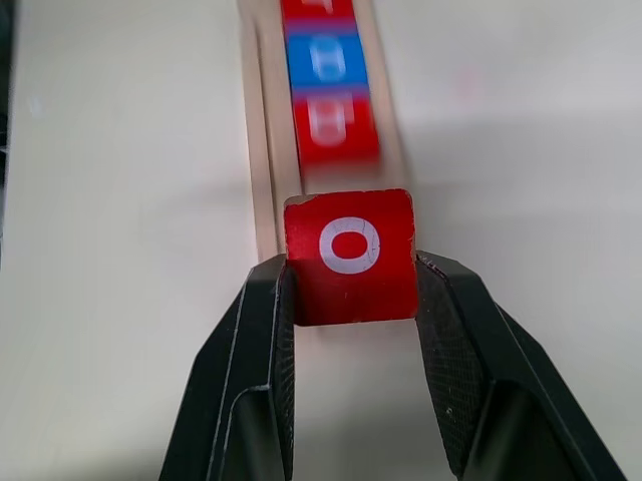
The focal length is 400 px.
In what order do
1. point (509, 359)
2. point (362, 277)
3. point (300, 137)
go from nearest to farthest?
point (509, 359), point (362, 277), point (300, 137)

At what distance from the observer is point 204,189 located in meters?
0.18

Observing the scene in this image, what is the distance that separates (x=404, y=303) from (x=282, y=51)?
13.2 cm

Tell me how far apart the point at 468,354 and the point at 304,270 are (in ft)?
0.14

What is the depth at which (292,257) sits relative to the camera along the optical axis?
97 millimetres

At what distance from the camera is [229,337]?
6.7 cm

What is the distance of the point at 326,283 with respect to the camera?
96 mm

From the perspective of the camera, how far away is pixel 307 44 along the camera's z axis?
0.561ft

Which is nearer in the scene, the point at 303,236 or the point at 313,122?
the point at 303,236

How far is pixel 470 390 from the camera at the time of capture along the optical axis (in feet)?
0.21

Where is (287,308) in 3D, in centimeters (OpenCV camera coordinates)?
(-0.6, 1.4, 8.1)

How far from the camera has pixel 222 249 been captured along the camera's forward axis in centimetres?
17.1

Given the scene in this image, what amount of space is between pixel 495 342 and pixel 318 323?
0.04 m

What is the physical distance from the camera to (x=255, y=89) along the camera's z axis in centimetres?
17.7

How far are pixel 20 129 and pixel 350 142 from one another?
156 millimetres

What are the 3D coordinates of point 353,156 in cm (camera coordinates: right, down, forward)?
(1.5, -3.5, 16.3)

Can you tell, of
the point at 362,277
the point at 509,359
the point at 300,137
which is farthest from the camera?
the point at 300,137

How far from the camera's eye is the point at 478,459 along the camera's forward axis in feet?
0.21

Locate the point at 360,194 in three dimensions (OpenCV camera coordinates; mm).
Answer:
(11, -11, 99)

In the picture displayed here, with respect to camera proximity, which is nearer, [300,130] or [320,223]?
[320,223]

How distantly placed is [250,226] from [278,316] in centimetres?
10.8

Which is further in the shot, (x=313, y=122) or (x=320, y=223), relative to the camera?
(x=313, y=122)

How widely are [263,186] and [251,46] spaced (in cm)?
6.6
